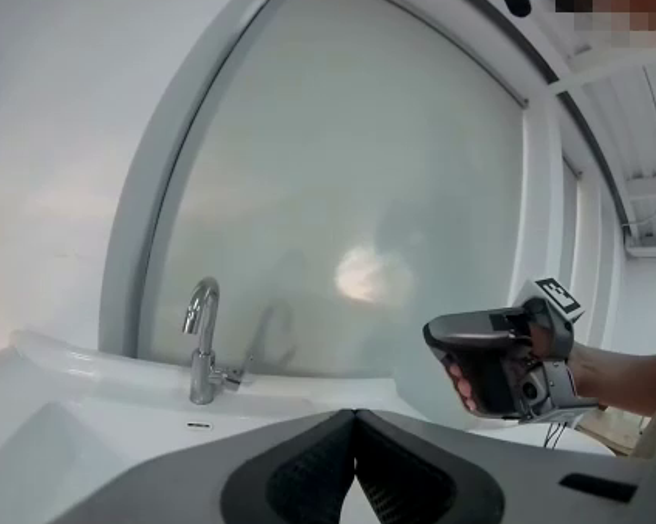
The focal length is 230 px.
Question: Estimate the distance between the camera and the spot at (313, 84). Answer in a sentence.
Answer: The image puts the spot at (313, 84) at a depth of 724 millimeters.

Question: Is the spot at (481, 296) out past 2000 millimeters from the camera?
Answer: No.

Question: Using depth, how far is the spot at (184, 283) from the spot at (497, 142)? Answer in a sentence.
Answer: The distance of the spot at (184, 283) from the spot at (497, 142) is about 1514 millimeters.

